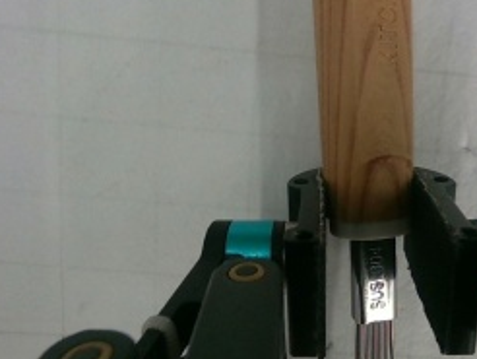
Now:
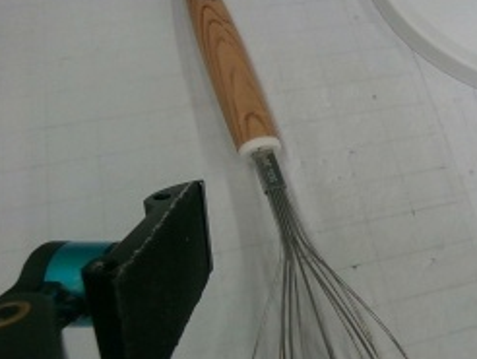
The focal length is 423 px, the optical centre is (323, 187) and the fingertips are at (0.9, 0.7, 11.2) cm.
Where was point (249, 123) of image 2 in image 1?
[371, 179]
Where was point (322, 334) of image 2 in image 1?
out of view
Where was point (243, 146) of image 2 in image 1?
[345, 228]
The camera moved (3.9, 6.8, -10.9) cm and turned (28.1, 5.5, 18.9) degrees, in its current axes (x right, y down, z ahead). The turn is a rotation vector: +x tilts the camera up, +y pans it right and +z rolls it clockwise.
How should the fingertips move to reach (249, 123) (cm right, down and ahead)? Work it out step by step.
In image 1: (371, 179)
Lens distortion: small
With the camera's turn undone = (371, 179) rotated by (-28.1, -5.5, -18.9) degrees = (364, 387)
Parallax in y = 387 − 123 = 264 px
Pixels from centre = 387 − 187 = 200 px
Depth = (focal length × move down − pixels from centre × move ahead) / parallax = (423 × 6.8 − 200 × (-10.9)) / 264 = (2876.4 − (-2180)) / 264 = 5056.4 / 264 = 19.2 cm
Right of the camera = (x − centre x) × depth / focal length = (249 − 323) × 19.2 / 423 = -3.4 cm
Down from the camera = (y − centre y) × depth / focal length = (123 − 187) × 19.2 / 423 = -2.9 cm
From the fingertips = (right, down, depth) − fingertips = (-3.4, -2.9, 19.2) − (0.9, 0.7, 11.2) = (-4.3, -3.6, 8.0) cm
Between the fingers? no
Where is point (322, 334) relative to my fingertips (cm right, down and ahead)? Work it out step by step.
In image 1: out of view, so can't triangulate
Estimated depth ≈ 17.8 cm
Right of the camera = (x − centre x) × depth / focal length = (322 − 323) × 17.8 / 423 = 0.0 cm
Down from the camera = (y − centre y) × depth / focal length = (334 − 187) × 17.8 / 423 = 6.2 cm
From the fingertips = (right, down, depth) − fingertips = (0.0, 6.2, 17.8) − (0.9, 0.7, 11.2) = (-0.9, 5.5, 6.6) cm
Between the fingers? no
